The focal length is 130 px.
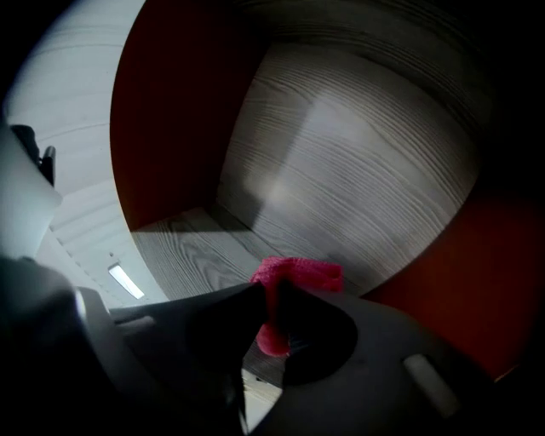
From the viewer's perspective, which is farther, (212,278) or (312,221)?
(312,221)

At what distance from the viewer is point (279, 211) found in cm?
15.7

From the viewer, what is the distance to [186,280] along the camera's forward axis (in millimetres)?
102

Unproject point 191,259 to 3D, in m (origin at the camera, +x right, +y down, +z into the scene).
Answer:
(-0.086, 0.044, 0.120)

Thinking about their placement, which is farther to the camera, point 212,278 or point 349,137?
point 212,278

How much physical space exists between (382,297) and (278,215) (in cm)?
16.3

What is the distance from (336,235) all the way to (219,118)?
18.6 cm

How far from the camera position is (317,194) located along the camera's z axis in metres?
0.128

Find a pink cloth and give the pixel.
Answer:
[300,275]

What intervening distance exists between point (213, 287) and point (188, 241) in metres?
0.062

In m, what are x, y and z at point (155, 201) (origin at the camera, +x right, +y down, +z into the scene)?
(-0.130, -0.018, 0.113)

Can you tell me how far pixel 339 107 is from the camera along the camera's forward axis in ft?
0.283

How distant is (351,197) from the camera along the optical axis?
0.112 m

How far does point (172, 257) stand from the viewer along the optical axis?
0.110 m

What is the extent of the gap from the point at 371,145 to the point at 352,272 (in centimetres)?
14.1

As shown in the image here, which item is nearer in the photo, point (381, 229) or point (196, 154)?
point (381, 229)

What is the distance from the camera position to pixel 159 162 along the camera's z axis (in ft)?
0.312

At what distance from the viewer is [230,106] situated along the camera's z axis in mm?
118
